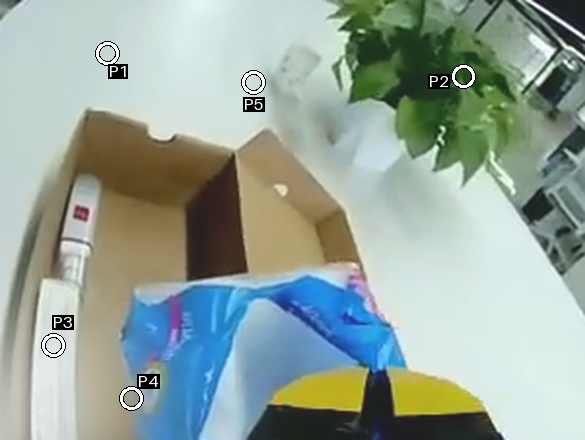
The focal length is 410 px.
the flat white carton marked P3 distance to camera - 0.211 m
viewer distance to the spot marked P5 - 0.717 m
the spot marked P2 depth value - 0.529 m
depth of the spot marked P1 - 0.546 m
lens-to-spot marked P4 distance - 0.272 m
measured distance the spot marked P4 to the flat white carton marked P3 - 0.086 m
